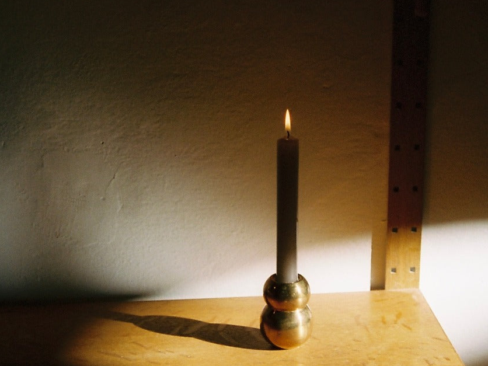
How wide does the brass candleholder measure?
Around 5 centimetres, I'd say.
how wide the lit candle is?
Roughly 2 centimetres.
How far is it from the brass candleholder @ <286, 312> over to the lit candle @ <286, 205>?
Roughly 12 centimetres in a straight line.
In the real world, how long is the lit candle?
My estimate is 17 centimetres.
